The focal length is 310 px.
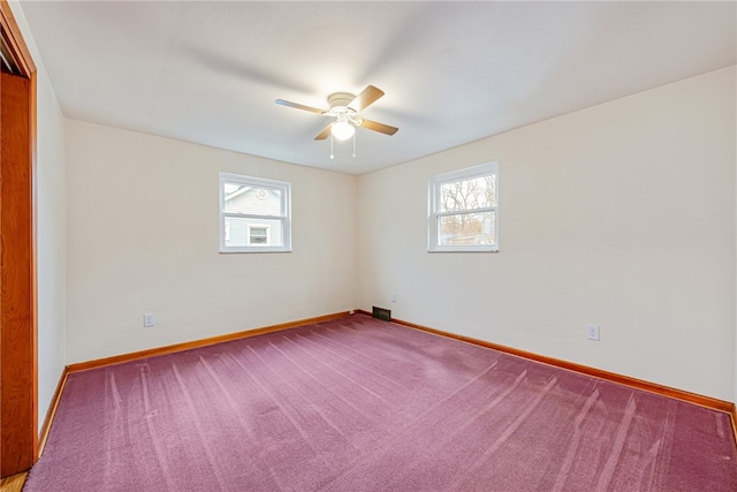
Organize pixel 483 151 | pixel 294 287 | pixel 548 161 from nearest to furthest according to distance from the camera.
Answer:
pixel 548 161
pixel 483 151
pixel 294 287

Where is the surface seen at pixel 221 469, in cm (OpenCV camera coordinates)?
(-74, 112, 155)

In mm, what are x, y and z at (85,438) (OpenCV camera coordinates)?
(-1645, 1119, 1798)

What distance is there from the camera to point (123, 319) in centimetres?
302

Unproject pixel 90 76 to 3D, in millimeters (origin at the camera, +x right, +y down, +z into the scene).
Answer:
(-1879, -1144, 2088)

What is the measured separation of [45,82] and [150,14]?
1109 mm

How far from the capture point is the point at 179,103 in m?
2.46

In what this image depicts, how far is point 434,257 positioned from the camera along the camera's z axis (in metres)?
3.91

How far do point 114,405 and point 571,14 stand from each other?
12.0ft

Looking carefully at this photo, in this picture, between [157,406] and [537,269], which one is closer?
[157,406]

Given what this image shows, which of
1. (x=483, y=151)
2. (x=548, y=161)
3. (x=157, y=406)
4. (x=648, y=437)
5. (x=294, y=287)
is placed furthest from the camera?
(x=294, y=287)

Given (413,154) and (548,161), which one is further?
(413,154)

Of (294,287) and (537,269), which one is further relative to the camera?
(294,287)

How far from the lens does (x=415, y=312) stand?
414 cm

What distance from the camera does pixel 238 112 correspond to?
2.62 metres

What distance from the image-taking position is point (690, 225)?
7.15ft

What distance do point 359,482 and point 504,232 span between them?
8.54 ft

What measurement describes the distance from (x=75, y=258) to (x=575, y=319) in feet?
14.8

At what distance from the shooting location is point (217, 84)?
7.15 feet

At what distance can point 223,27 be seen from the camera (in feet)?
5.32

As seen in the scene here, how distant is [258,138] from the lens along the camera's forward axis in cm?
327

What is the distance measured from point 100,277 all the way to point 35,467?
180 centimetres

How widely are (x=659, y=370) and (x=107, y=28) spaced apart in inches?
164
